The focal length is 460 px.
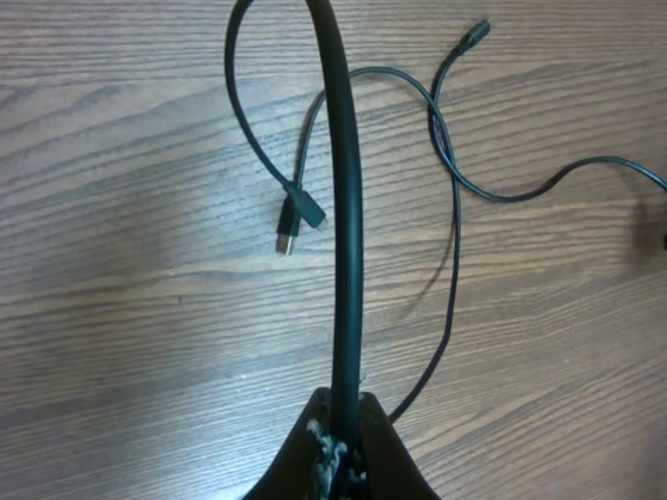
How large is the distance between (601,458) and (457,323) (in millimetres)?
219

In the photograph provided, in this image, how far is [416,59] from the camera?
341 millimetres

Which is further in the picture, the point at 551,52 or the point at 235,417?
the point at 551,52

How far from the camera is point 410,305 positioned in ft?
1.166

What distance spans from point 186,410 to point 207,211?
137 millimetres

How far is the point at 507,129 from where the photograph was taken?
36.8 cm

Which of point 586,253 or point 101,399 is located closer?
point 101,399

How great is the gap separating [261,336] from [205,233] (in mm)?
81

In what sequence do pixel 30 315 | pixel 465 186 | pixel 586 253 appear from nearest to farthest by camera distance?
pixel 30 315 → pixel 465 186 → pixel 586 253

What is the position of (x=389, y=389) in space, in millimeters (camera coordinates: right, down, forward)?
(44, 110, 356)

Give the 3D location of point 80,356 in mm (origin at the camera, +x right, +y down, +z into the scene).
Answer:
(-160, 67, 293)

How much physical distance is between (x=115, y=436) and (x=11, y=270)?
12.3 centimetres

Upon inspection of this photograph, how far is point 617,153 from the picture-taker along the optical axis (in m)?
0.402

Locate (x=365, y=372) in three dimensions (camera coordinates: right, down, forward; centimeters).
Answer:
(2.5, 9.4, 34.9)

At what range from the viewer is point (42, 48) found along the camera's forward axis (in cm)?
27.5

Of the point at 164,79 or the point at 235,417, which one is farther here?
the point at 235,417

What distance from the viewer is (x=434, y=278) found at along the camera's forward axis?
14.16 inches

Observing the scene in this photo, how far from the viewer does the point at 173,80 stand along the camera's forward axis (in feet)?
0.972

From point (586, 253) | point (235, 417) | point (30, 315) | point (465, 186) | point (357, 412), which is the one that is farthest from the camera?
point (586, 253)

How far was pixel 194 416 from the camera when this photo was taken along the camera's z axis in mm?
316

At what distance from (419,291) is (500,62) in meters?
0.196

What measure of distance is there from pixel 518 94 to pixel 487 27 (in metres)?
0.059

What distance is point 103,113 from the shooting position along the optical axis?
287 mm
